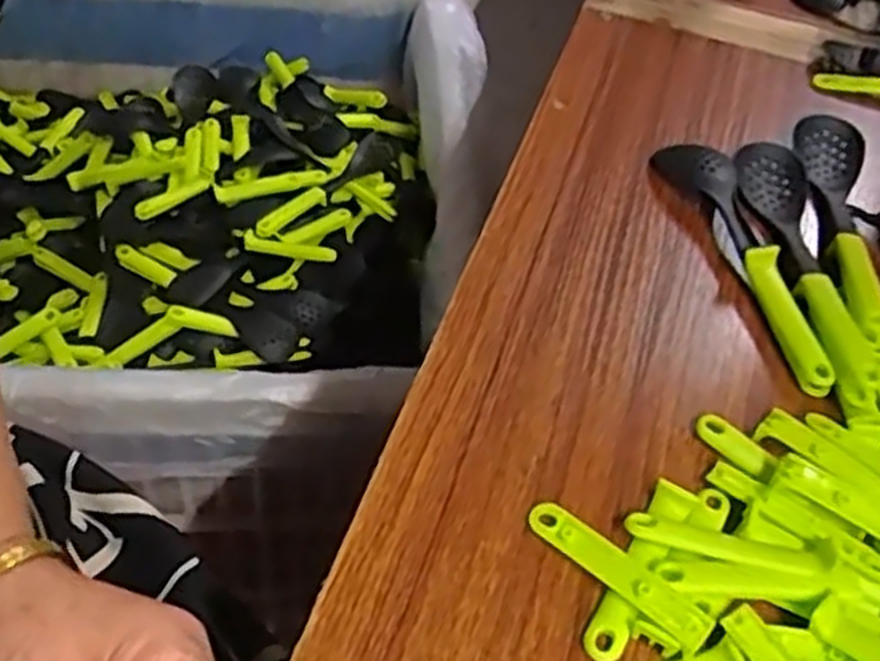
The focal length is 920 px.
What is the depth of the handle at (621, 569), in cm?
34.0
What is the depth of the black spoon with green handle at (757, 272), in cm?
45.9
